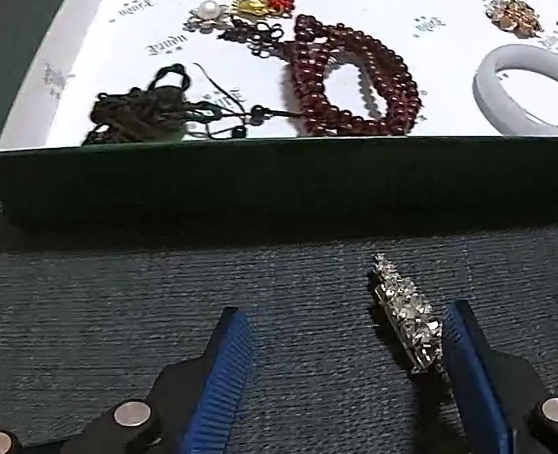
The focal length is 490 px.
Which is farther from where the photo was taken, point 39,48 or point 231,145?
point 39,48

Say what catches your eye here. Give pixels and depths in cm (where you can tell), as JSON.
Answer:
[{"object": "green tray", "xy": [381, 189], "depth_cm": 14.3}, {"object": "sparkling crystal hair clip", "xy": [405, 313], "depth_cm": 12.8}, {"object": "dark red bead bracelet", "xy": [350, 77]}, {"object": "white bangle", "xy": [545, 89]}]

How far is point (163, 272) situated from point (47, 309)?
38mm

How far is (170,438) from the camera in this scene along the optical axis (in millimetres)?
72

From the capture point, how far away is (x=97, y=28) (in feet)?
0.696

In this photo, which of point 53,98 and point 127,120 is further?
point 53,98

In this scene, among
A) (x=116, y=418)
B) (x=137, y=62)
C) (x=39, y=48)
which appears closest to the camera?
(x=116, y=418)

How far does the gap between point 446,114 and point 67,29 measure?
0.545 ft

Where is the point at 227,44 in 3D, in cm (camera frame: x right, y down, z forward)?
(-2.4, -7.9, 20.5)

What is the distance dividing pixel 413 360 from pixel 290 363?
1.31 inches

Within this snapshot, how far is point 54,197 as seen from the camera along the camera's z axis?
137 mm

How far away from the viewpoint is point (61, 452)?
0.069 metres

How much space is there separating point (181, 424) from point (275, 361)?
0.182 feet

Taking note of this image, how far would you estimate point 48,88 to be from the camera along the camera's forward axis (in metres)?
0.171

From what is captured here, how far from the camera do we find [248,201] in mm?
144

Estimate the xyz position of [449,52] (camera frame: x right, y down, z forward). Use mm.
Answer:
(78, -82, 209)

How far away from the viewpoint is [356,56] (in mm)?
197

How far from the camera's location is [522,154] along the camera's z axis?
133 millimetres
